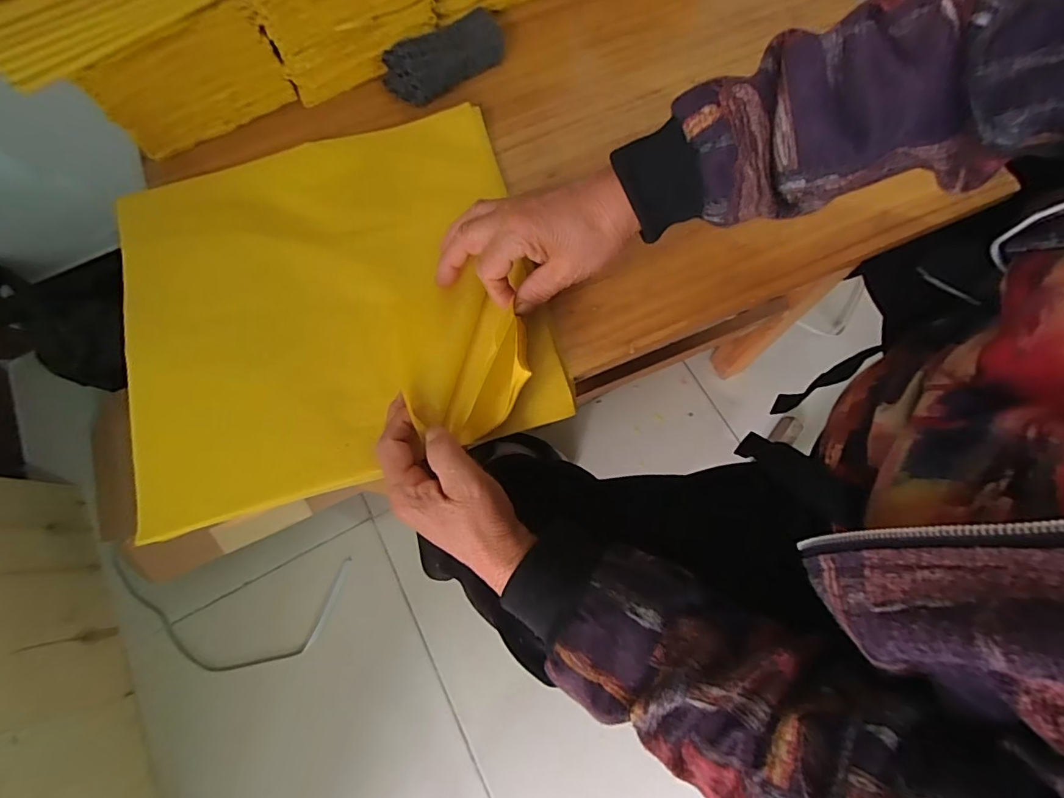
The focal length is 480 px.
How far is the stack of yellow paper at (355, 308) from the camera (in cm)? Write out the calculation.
Endpoints: (133, 464), (555, 342)
Real span ≈ 34.6 cm
Apparent span = √((555 − 133)² + (464 − 342)²) = 439 px
Distance from the camera = focal length × real span / apparent span = 480 × 34.6 / 439 = 37.8 cm
